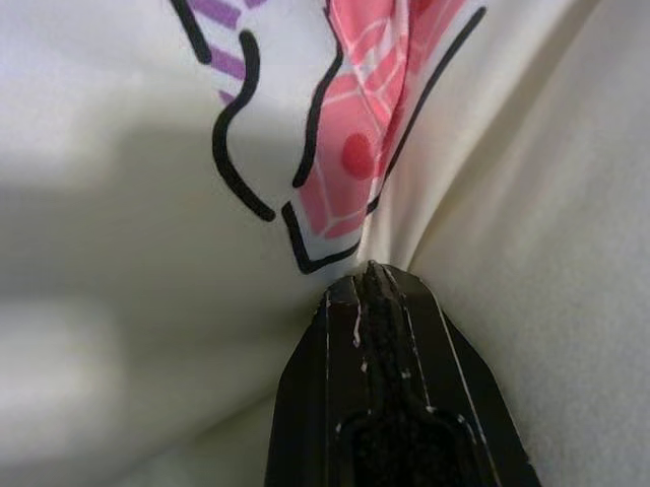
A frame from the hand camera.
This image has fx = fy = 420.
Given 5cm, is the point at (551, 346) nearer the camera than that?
nope
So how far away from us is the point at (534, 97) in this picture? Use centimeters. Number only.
7.7
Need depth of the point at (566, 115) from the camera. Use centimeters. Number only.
7.3
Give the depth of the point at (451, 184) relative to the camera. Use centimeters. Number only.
8.6
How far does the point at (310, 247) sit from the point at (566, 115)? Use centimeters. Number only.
5.4
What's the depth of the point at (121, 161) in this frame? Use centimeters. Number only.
6.7
